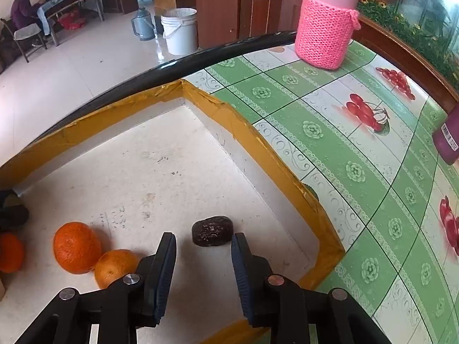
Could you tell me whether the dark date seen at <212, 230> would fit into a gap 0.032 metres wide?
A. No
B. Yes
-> B
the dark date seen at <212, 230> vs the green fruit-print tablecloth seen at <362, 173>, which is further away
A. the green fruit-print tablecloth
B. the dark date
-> A
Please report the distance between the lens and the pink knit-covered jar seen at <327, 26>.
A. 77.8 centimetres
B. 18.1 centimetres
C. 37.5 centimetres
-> B
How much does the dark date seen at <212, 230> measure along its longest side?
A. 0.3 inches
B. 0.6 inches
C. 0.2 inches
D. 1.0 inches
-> D
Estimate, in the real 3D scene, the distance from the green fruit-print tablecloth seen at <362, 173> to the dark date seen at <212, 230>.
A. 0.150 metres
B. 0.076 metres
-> A
